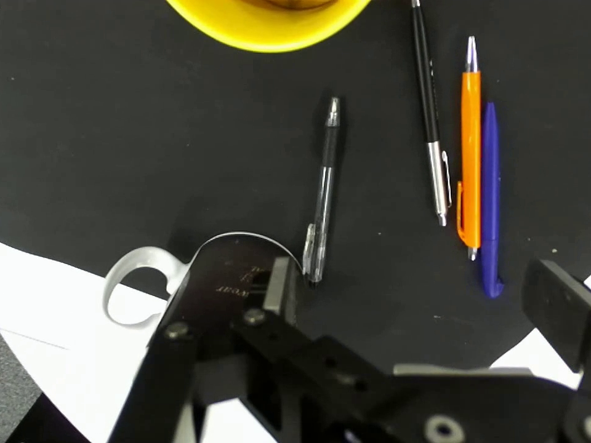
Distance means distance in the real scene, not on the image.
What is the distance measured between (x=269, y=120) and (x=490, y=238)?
0.515ft

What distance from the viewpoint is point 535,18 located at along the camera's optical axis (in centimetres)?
20.4

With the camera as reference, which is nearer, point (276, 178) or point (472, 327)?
point (276, 178)

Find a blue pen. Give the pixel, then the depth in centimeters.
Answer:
(490, 203), 24.9 centimeters

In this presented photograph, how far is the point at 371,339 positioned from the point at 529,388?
263mm

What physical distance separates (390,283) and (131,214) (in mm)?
190

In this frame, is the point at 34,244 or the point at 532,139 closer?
the point at 532,139

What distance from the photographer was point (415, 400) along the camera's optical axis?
0.075 metres

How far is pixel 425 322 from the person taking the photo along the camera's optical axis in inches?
12.54

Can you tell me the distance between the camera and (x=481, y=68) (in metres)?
0.219

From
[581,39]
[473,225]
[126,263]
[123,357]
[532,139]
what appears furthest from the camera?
[123,357]

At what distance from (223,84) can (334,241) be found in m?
0.123

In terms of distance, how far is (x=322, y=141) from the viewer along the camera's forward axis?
0.834 ft

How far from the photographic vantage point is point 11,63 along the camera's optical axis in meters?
0.256

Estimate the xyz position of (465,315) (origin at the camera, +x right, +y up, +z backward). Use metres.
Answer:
(0.128, -0.072, -0.310)

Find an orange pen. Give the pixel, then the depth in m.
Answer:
(471, 154), 0.236 m

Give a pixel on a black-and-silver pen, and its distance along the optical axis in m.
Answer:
(428, 104), 0.227 m

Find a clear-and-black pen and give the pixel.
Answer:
(323, 190)

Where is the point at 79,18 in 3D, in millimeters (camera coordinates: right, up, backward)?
(-116, 110, -238)

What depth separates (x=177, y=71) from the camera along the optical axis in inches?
9.64

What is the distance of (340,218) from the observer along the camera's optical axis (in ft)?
0.916
